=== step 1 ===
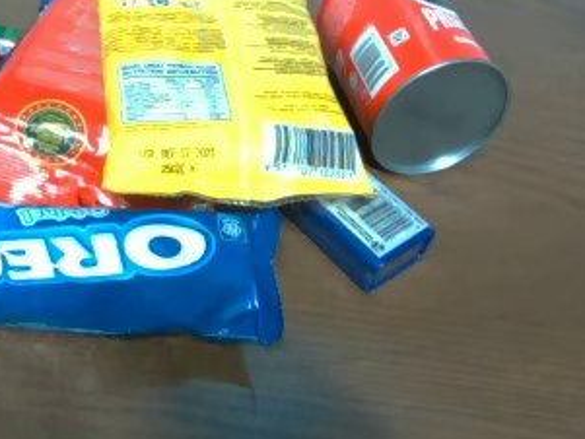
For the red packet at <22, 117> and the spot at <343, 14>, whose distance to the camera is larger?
the spot at <343, 14>

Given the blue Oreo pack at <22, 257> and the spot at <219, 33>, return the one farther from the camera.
the spot at <219, 33>

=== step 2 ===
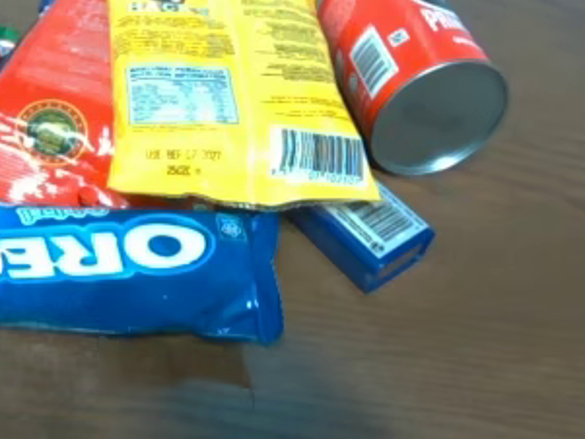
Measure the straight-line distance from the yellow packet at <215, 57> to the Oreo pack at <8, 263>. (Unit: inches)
around 4.8 in

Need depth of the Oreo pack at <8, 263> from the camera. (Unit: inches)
around 7.9 in

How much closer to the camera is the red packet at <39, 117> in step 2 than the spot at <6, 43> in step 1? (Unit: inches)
2.4 in

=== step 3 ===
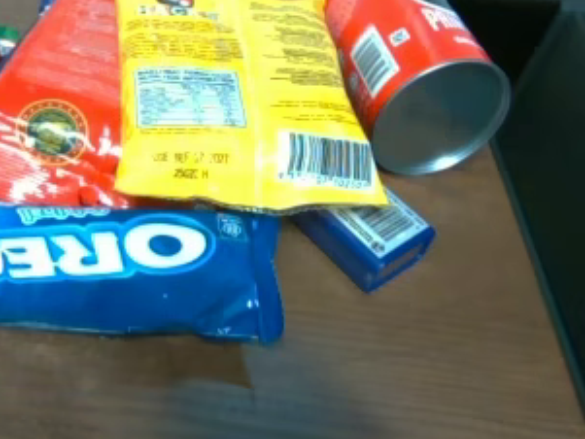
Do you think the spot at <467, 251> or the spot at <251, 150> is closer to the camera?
the spot at <251, 150>

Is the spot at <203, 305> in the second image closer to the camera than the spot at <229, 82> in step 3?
yes

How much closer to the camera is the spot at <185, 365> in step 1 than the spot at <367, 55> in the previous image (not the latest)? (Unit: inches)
3.1 in

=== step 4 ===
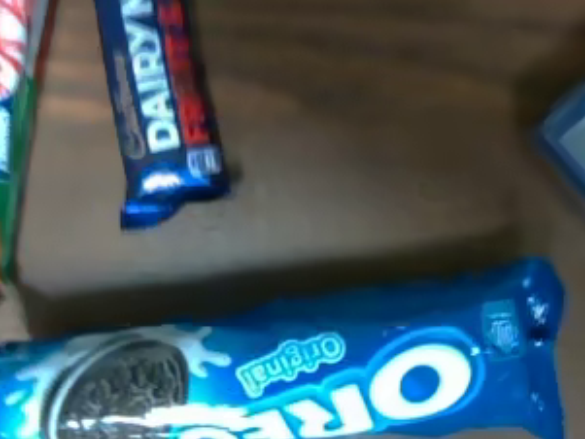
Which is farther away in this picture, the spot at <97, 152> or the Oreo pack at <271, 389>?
the spot at <97, 152>

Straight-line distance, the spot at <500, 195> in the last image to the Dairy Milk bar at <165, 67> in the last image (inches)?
around 4.6 in

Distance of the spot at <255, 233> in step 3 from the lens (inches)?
around 9.5 in

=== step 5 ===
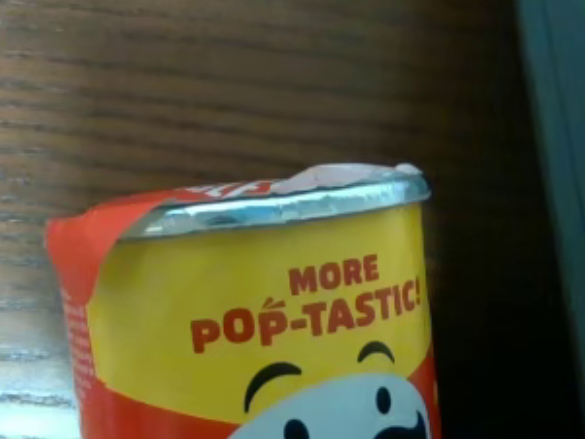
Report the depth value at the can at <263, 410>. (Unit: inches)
around 3.4 in

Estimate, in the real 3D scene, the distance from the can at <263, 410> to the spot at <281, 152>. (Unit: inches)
around 3.1 in

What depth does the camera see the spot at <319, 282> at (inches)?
around 3.5 in

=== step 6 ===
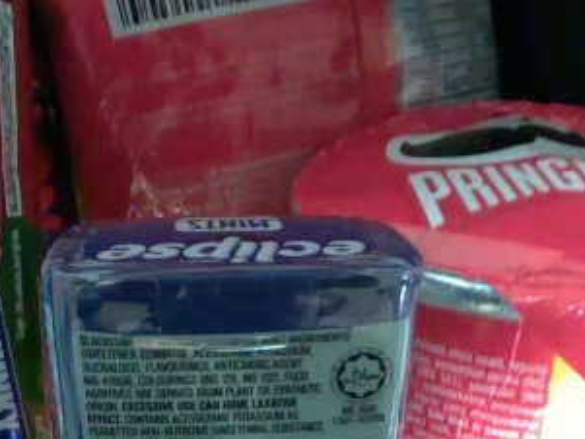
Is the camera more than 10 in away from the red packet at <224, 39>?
no

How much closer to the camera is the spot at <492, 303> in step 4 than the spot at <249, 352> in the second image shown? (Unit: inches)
2.2 in

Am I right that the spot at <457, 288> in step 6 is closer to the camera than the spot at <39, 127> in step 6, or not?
yes

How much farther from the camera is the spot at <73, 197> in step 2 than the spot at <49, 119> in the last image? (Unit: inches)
5.5 in

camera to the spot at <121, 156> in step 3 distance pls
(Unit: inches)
around 9.2 in

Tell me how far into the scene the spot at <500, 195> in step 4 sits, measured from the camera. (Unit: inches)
around 8.6 in

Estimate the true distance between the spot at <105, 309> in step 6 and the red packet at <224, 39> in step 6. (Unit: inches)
around 2.6 in

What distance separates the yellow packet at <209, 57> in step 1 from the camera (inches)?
around 10.5 in

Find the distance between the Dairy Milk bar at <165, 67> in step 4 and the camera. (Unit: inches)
around 7.9 in

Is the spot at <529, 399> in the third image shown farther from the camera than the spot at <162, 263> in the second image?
yes

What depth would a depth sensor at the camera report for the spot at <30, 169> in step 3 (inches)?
around 9.8 in

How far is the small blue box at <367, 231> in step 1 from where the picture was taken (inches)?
around 10.6 in

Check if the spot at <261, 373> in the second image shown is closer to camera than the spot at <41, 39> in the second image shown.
yes

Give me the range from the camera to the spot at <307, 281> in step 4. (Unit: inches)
around 8.7 in

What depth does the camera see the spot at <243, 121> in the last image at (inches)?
around 4.6 in

